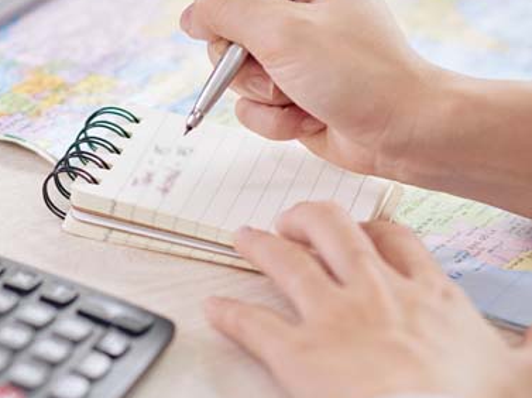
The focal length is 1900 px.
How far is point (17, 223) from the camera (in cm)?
59.2
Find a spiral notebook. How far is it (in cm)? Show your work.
Location: (192, 184)
Opposite edges: (45, 178), (398, 192)
Apparent span = √((398 - 45)² + (192 - 178)²) = 353 px
Physical span ≈ 11.0 cm
Depth = focal length × physical span / apparent span = 1900 × 11.0 / 353 = 59.2 cm
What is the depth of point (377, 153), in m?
0.586
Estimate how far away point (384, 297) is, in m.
0.538
